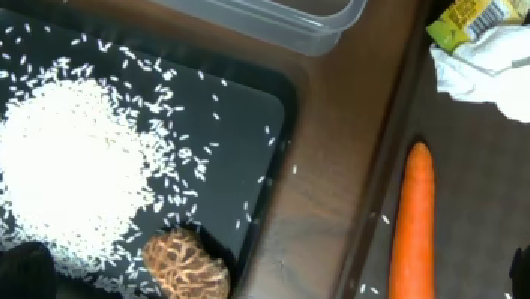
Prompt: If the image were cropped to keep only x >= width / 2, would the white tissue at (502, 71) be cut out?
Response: no

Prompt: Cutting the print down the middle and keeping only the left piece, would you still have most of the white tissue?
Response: no

